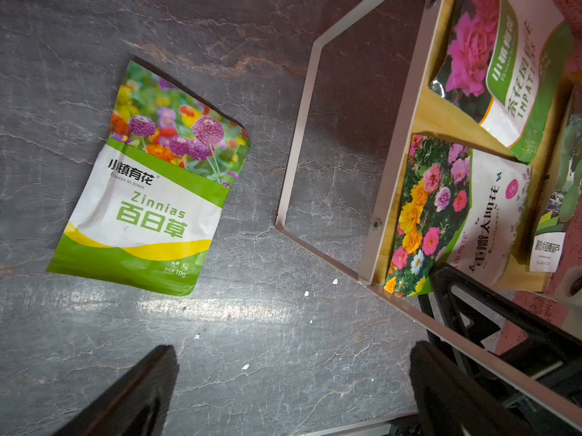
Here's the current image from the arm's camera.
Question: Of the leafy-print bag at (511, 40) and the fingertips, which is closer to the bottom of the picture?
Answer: The fingertips are closer to the bottom edge than the leafy-print bag at (511, 40).

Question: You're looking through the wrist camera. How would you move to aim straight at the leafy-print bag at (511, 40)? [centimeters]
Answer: Slide 14.7 cm right and 11.3 cm up.

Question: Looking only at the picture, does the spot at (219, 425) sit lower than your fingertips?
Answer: Yes.

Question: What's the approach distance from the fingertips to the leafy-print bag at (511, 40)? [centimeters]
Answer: Approximately 13.4 cm.

